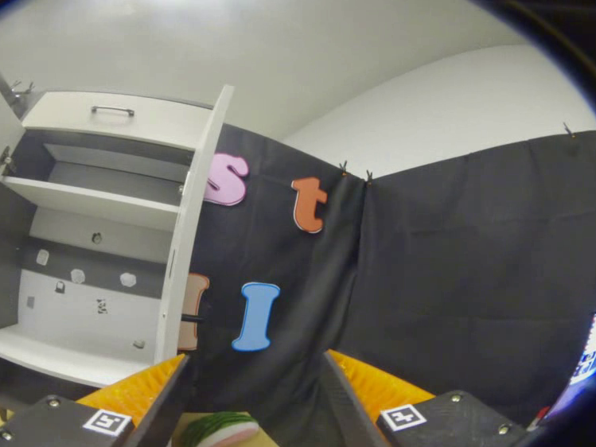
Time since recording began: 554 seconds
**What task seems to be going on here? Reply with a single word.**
Grasping

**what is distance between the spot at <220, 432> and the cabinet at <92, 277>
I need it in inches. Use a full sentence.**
Going straight from the spot at <220, 432> to the cabinet at <92, 277> covers 28.5 inches.

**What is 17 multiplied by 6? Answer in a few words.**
It is 102.

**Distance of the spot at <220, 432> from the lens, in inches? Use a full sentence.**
Along the camera's viewing axis, the spot at <220, 432> is 21.4 inches out.

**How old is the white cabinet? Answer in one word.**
Unknown

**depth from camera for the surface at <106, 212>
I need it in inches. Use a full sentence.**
From the lens, the surface at <106, 212> is about 20.1 inches away.

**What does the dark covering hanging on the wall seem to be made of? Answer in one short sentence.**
It seems to be made of fabric.

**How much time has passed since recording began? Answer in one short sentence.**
554 seconds have passed since recording began.

